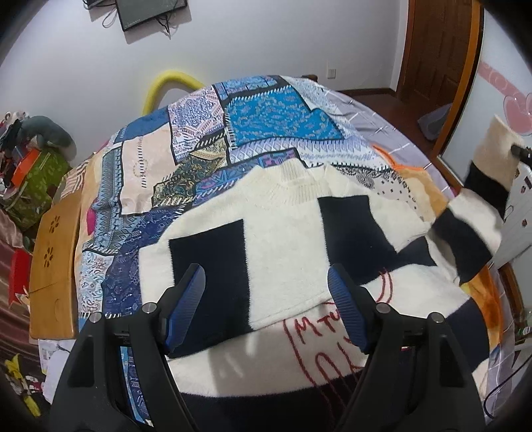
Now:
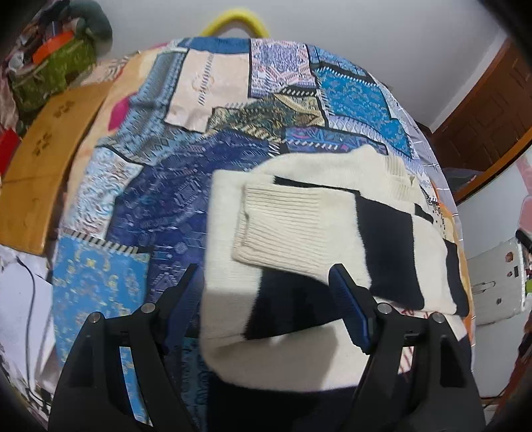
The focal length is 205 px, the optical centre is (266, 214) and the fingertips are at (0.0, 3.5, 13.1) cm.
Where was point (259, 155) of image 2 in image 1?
[167, 224]
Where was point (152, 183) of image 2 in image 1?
[119, 267]
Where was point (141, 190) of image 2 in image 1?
[113, 274]
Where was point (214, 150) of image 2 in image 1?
[146, 230]
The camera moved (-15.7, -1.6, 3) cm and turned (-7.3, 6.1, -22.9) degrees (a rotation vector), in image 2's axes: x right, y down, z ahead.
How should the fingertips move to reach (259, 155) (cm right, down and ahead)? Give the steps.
Same point in image 1: (167, 224)
Lens distortion: too large to triangulate
Depth by eye ≈ 23.2 cm
Right of the camera ≈ -0.8 cm
Down from the camera ≈ -6.9 cm
Offset = (right, down, depth) - fingertips = (-0.8, -6.9, 23.2) - (0.0, 3.5, 13.1) = (-0.8, -10.4, 10.1) cm
Between the fingers? no
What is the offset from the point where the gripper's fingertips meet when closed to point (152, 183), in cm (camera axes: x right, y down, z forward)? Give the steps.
Same point in image 1: (119, 267)
Lens distortion: too large to triangulate
Depth by eye ≈ 23.1 cm
Right of the camera ≈ -14.6 cm
Down from the camera ≈ -3.9 cm
Offset = (right, down, depth) - fingertips = (-14.6, -3.9, 23.1) - (0.0, 3.5, 13.1) = (-14.6, -7.4, 10.0) cm
Between the fingers? no
